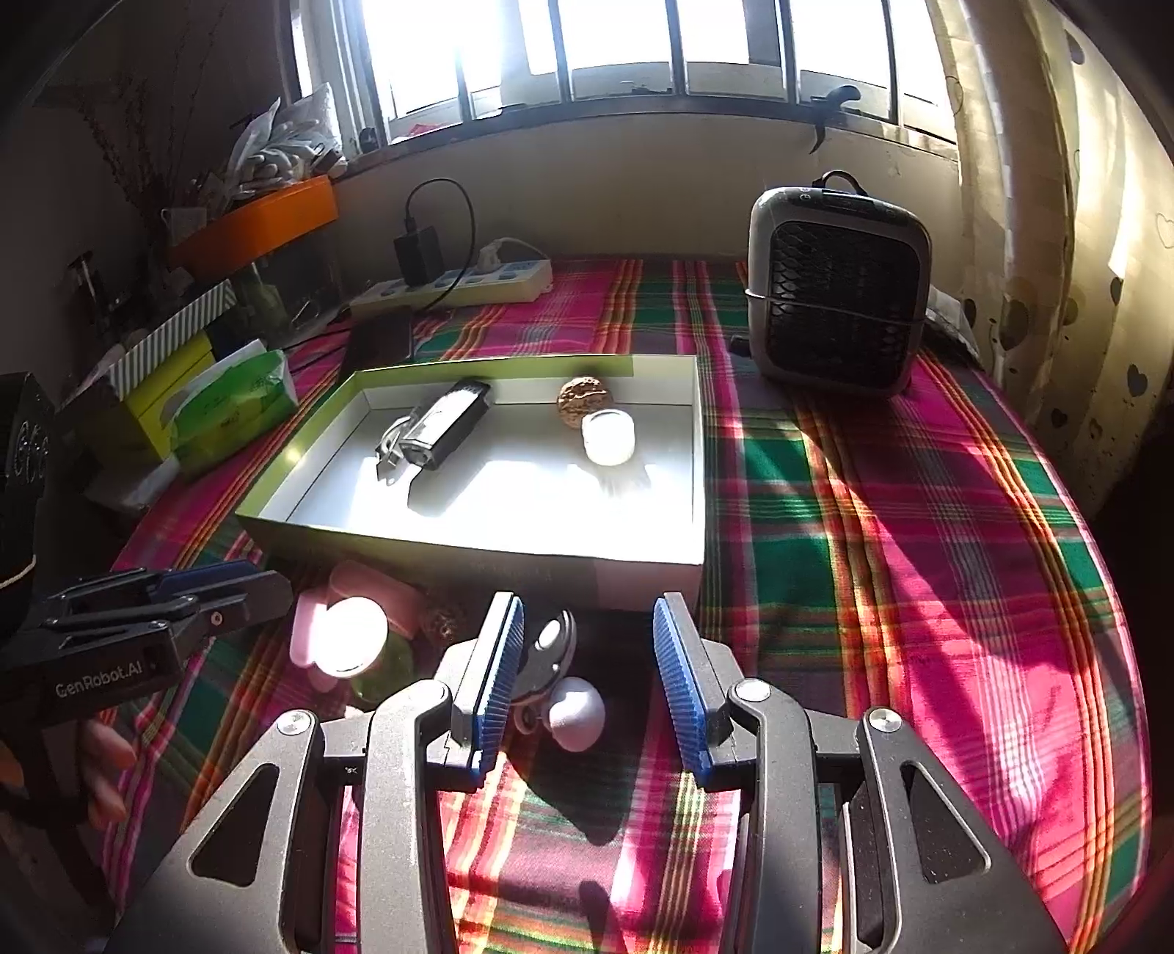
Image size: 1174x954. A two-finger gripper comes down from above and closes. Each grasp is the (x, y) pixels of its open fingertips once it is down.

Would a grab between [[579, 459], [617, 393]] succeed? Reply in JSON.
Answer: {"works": false, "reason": "blocked"}

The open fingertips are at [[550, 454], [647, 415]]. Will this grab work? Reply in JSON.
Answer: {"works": true}

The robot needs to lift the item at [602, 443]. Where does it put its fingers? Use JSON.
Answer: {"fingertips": [[560, 448], [635, 415]]}

